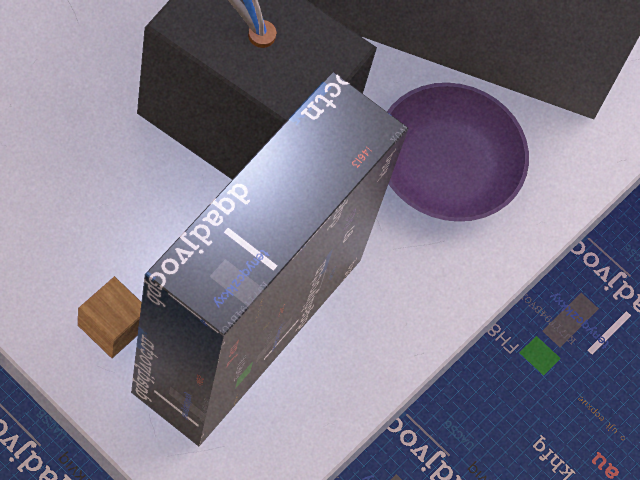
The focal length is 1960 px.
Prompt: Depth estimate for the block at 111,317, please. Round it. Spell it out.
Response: one hundred twenty-six centimetres

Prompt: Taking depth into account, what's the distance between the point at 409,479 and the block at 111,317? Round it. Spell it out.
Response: one hundred three centimetres

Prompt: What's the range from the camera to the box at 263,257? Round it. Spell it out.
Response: one hundred eleven centimetres

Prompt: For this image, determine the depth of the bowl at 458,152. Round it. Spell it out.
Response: one hundred thirty-eight centimetres

